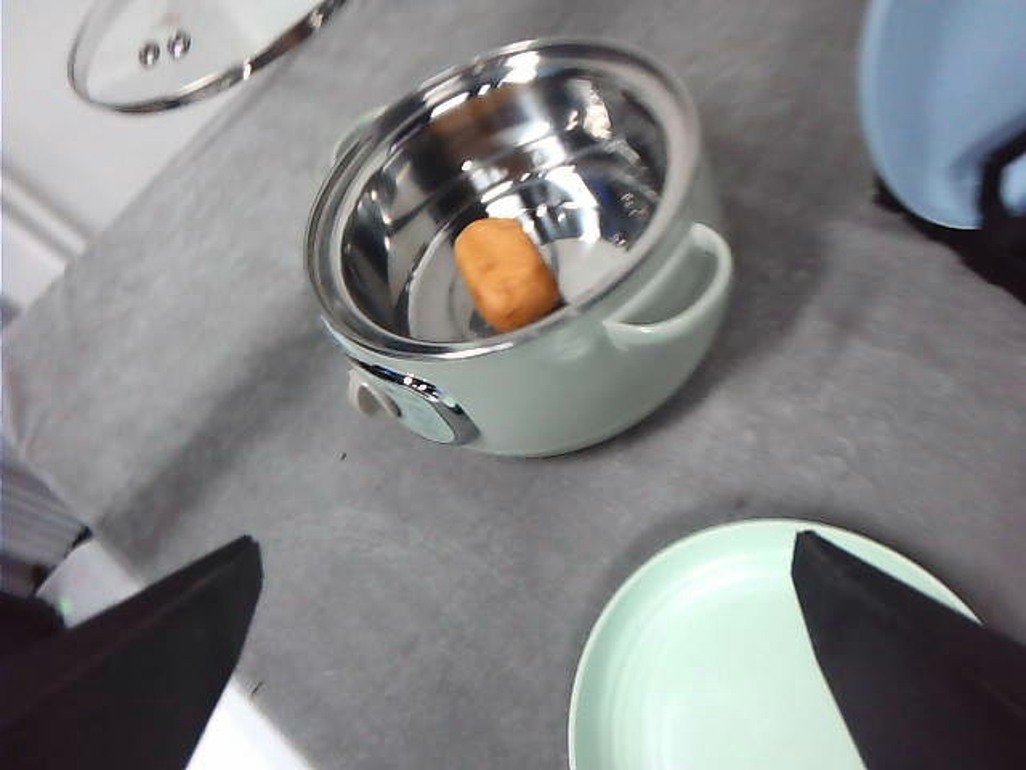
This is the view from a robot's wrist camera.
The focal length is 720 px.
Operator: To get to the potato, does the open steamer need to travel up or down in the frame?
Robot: up
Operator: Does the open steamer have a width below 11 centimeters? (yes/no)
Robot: no
